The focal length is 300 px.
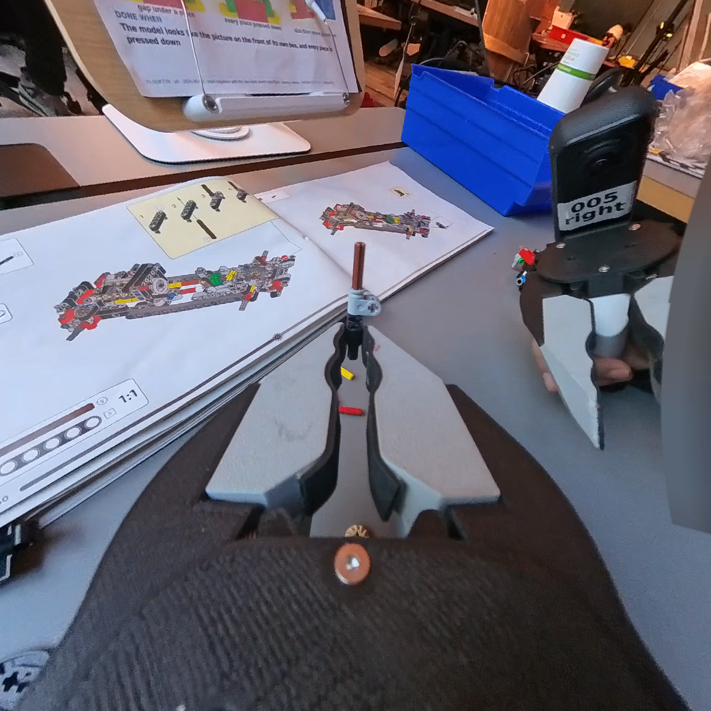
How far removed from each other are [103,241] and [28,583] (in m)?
0.21

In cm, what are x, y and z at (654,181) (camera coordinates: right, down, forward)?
(49.1, -28.5, 49.0)

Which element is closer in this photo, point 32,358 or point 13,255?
point 32,358

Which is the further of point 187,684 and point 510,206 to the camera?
point 510,206

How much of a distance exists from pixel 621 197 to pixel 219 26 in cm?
36.0

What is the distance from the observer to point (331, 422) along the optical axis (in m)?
0.08

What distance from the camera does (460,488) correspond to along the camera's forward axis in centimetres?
6.5

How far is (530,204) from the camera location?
425mm

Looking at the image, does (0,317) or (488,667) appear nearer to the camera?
(488,667)

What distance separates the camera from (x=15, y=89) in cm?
138.8

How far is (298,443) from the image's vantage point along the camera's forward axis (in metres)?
0.07

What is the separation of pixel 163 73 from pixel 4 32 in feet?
6.46

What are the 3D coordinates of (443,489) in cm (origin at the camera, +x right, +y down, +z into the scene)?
(1.9, 2.9, 6.5)

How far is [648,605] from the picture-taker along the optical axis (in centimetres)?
16.3

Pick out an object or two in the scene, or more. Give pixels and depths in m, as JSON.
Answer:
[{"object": "black connector", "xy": [353, 336], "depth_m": 0.135}]

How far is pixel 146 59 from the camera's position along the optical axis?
23.7cm

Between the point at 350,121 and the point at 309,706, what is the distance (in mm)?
709

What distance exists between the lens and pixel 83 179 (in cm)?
28.3
